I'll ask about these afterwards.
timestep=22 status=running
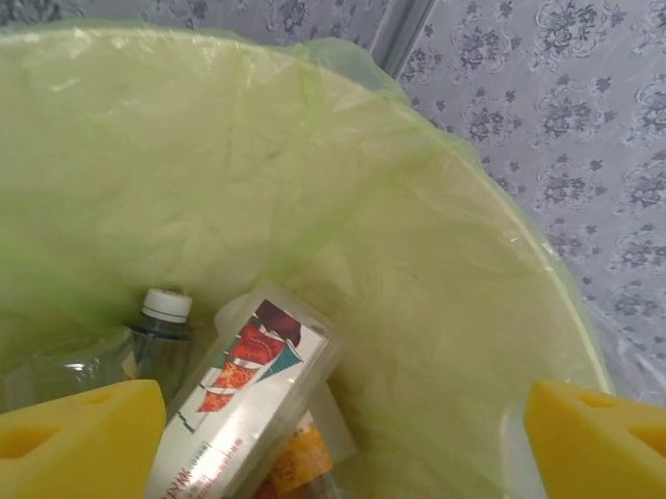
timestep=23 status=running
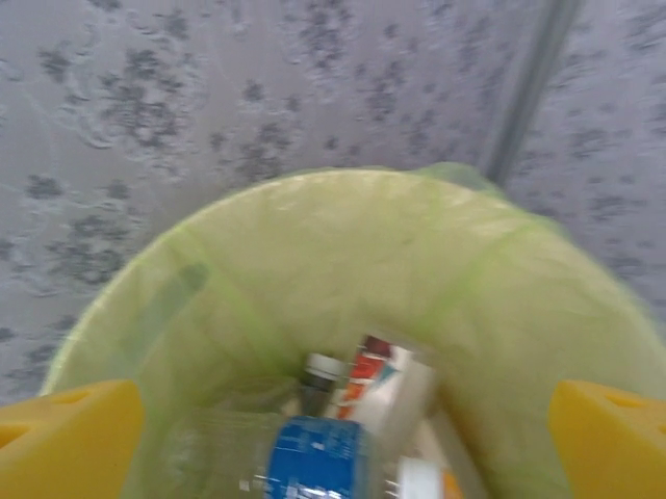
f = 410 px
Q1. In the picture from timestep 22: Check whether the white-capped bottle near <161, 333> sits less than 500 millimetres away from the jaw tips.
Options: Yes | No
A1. Yes

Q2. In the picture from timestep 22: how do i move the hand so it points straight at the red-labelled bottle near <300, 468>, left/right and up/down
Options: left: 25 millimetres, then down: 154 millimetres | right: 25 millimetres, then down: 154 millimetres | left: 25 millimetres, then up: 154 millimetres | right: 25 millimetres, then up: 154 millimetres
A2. left: 25 millimetres, then down: 154 millimetres

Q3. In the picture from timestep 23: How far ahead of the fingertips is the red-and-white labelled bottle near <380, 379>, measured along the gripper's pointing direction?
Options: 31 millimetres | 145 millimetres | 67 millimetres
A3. 145 millimetres

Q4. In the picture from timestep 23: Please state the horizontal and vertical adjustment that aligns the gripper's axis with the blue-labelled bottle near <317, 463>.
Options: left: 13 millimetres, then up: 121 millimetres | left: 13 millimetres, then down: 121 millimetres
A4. left: 13 millimetres, then down: 121 millimetres

